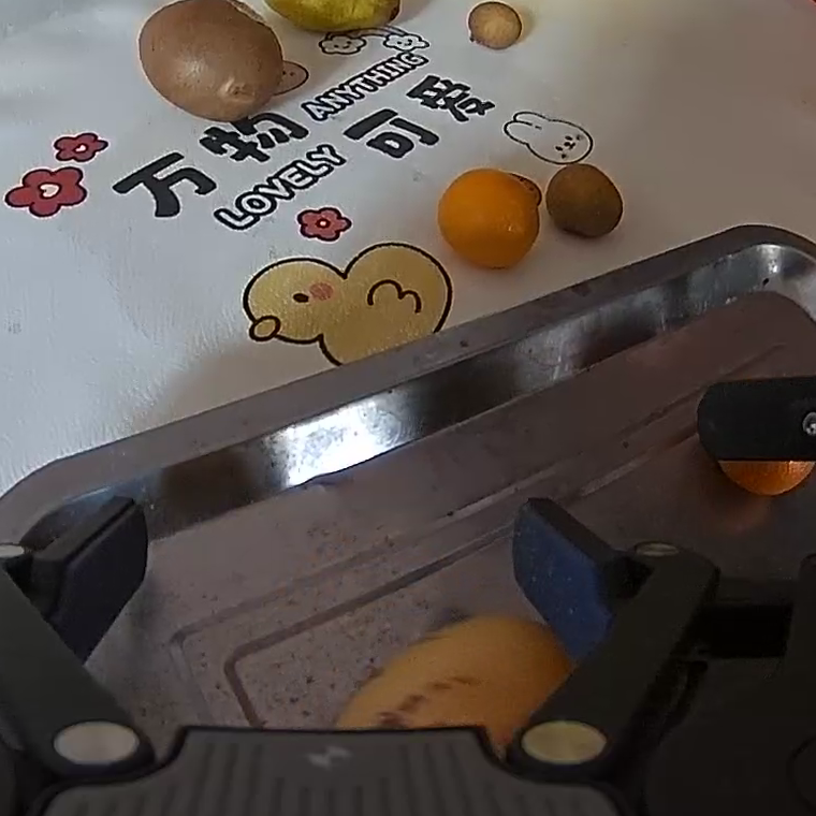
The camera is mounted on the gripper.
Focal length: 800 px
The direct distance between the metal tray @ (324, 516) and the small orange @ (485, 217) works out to 5 in.
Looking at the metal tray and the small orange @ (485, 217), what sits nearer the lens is the metal tray.
